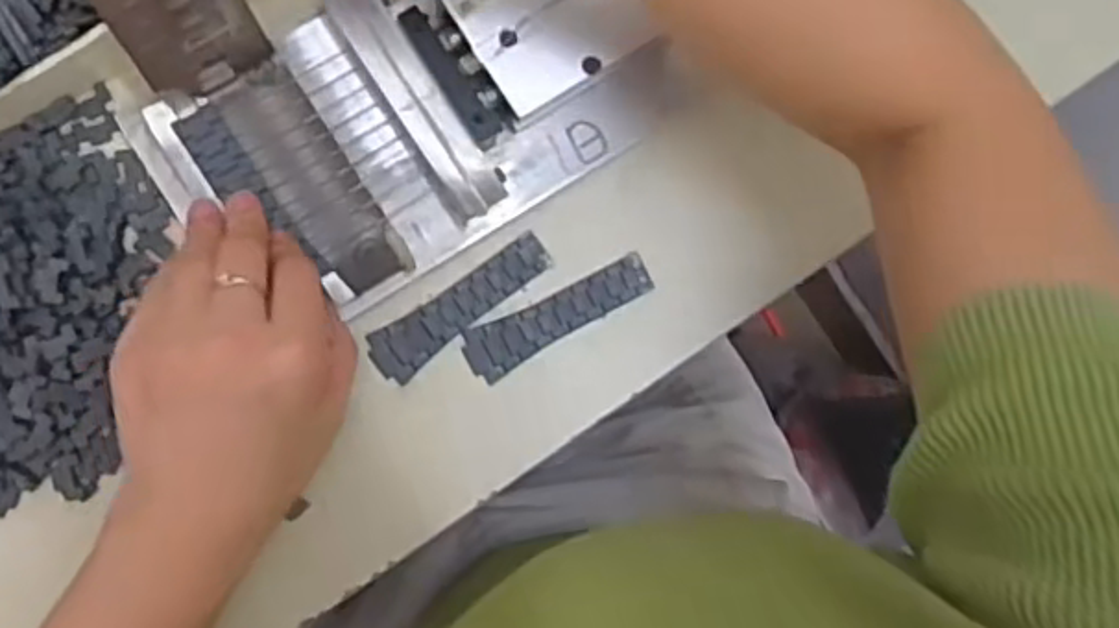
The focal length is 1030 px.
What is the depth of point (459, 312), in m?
0.440
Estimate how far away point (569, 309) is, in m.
0.444
